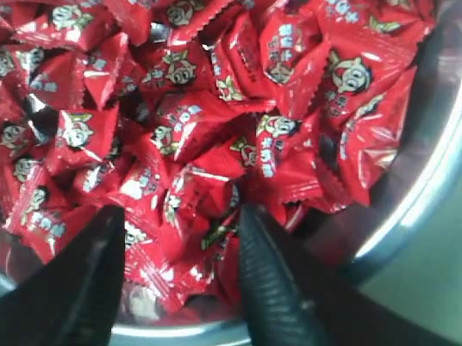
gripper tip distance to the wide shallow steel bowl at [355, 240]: 52mm
